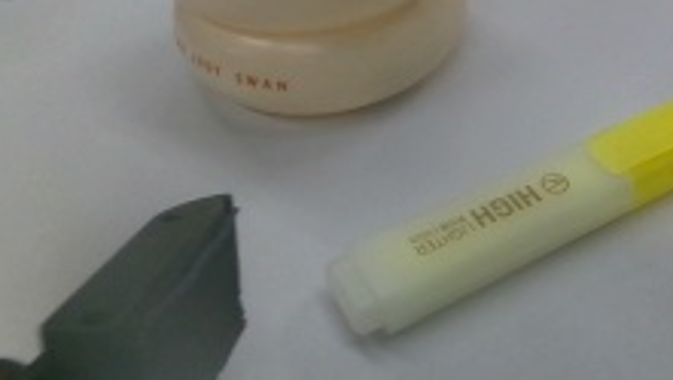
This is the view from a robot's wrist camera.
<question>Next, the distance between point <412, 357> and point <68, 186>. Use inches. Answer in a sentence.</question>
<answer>Measured point to point, point <412, 357> and point <68, 186> are 5 in apart.</answer>
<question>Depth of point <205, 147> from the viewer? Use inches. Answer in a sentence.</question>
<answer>Measured from the camera, point <205, 147> is 9 in away.</answer>
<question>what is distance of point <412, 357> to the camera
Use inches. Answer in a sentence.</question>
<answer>Point <412, 357> lies at roughly 6 in from the camera.</answer>
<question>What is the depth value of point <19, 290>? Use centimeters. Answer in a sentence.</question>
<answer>The estimated depth of point <19, 290> from the camera is 19 cm.</answer>
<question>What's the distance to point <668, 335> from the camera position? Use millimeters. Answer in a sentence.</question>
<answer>The distance from the camera to point <668, 335> is 148 mm.</answer>
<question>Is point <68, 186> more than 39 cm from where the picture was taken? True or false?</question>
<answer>false</answer>
